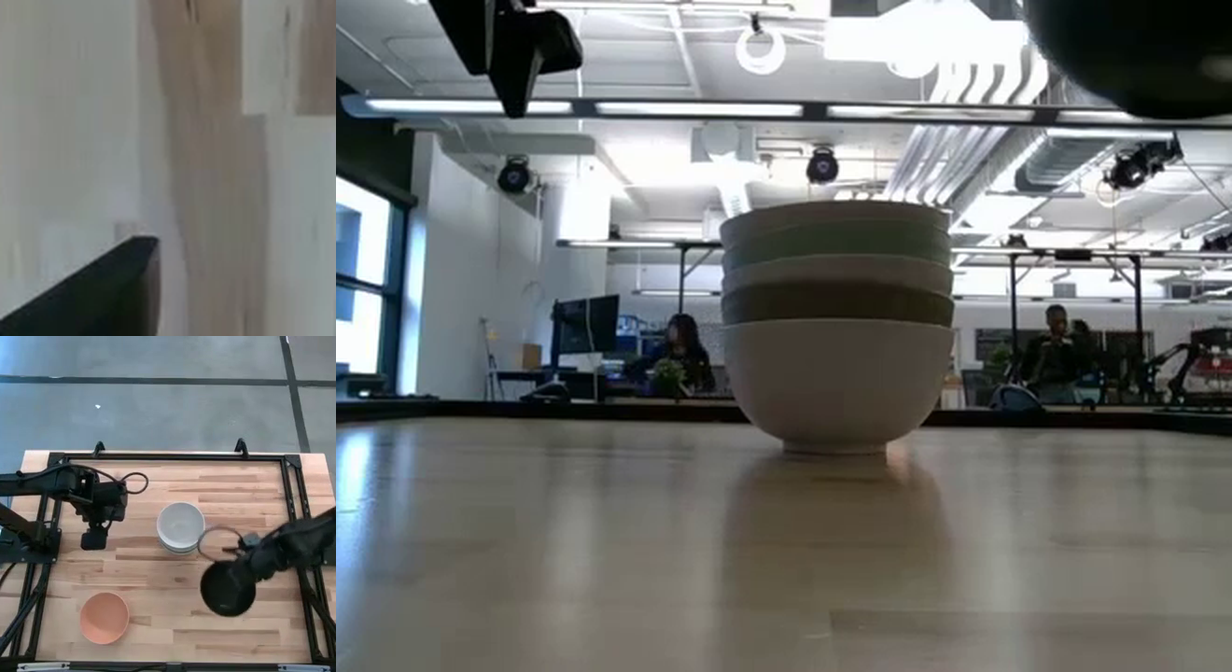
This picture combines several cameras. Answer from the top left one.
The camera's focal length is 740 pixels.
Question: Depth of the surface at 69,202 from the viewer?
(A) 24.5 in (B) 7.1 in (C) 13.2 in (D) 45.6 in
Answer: C

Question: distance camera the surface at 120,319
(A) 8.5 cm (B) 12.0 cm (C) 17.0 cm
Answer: A

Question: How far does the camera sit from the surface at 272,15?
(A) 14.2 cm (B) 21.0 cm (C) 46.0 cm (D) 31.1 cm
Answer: D

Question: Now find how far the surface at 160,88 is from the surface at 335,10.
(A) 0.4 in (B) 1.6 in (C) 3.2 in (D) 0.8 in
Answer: C

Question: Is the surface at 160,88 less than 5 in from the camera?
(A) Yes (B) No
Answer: B

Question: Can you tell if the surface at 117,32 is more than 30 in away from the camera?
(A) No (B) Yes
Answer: A

